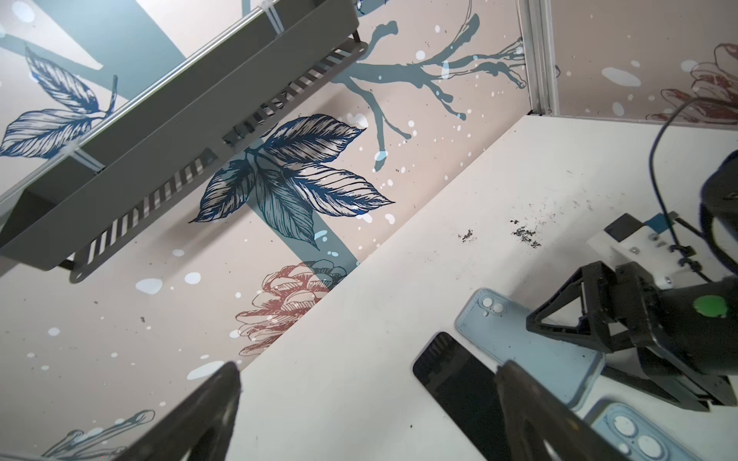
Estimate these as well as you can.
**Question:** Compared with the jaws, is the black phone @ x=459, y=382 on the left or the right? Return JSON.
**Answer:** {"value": "right"}

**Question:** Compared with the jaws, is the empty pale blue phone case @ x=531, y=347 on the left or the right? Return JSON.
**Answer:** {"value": "right"}

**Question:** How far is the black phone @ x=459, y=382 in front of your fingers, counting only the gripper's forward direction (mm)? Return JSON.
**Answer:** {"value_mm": 142}

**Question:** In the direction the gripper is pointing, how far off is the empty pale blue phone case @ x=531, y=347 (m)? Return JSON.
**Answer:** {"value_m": 0.155}

